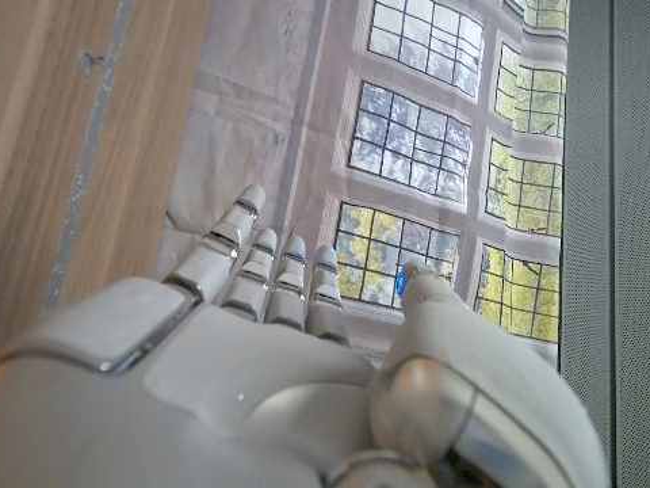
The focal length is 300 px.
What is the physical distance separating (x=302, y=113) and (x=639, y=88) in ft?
5.070

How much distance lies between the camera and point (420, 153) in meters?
0.627

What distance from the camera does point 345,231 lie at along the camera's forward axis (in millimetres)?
560

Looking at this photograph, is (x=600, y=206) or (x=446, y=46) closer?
(x=446, y=46)

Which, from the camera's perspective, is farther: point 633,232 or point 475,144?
point 633,232

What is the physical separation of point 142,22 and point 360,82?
40.6cm

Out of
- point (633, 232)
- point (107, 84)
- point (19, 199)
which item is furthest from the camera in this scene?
point (633, 232)

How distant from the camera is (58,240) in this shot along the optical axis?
214 millimetres

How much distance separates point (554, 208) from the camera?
0.739 metres

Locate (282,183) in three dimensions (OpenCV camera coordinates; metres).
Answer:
(-0.078, -0.099, 0.540)

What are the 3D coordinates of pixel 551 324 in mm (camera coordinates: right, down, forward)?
(524, 174, 713)

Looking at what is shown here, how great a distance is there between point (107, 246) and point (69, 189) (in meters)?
0.087

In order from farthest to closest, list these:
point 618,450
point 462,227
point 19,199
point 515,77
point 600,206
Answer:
point 600,206
point 618,450
point 515,77
point 462,227
point 19,199

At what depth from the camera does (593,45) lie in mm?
1442

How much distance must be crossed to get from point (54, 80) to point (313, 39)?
0.502 m

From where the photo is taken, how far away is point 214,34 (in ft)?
1.754

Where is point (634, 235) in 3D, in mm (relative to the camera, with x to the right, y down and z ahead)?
(1149, -27, 1167)

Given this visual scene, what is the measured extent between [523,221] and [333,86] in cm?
53.3

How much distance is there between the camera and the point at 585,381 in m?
1.187

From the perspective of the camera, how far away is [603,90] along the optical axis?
1.393 meters

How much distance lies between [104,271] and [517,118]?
0.897 meters

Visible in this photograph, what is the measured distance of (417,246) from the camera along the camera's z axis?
0.603 meters

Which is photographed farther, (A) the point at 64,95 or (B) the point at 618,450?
(B) the point at 618,450
